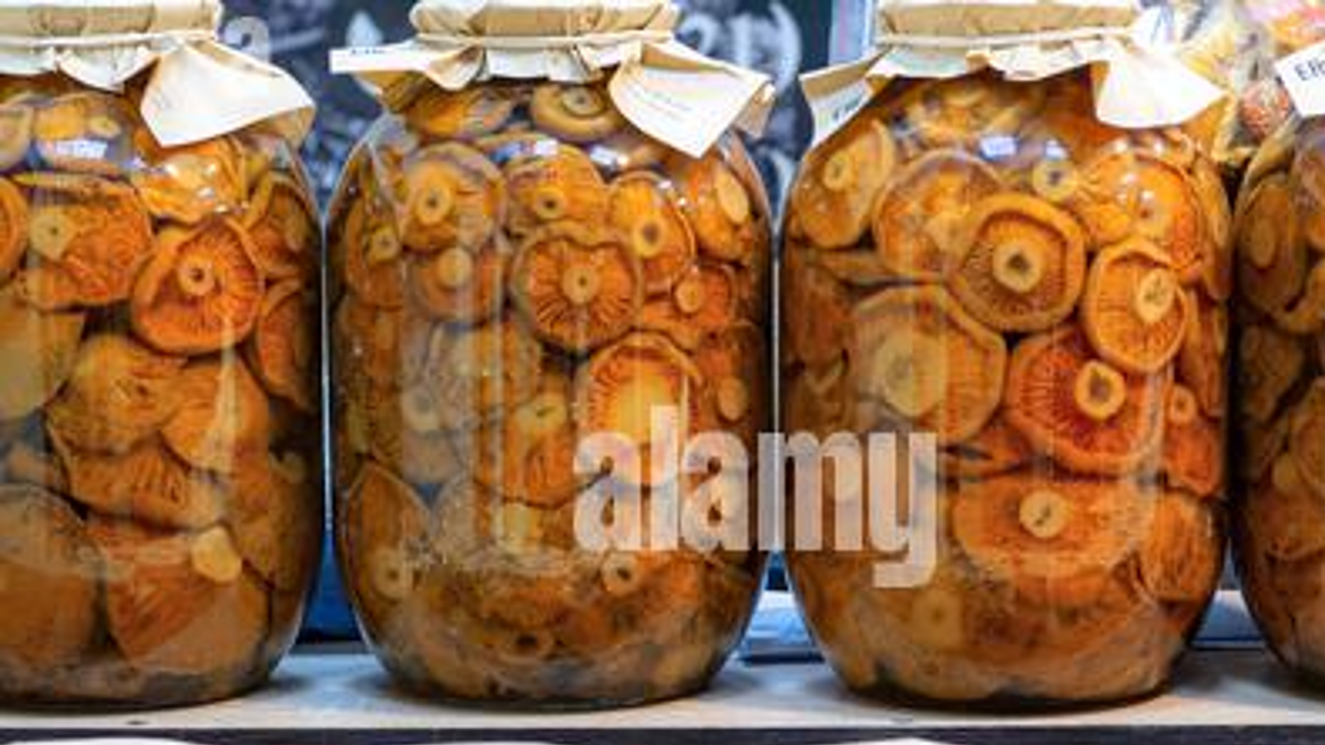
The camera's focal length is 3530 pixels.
the small glass jar at (1011, 387) vs the orange mushroom at (1051, 535) (larger) = The small glass jar
distance from the small glass jar at (1011, 387) to the orange mushroom at (1051, 535) = 2 inches
the small glass jar at (1011, 387) width estimate = 6 inches
viewer distance to the small glass jar at (1011, 387) = 46 inches
depth of the orange mushroom at (1051, 535) = 47 inches
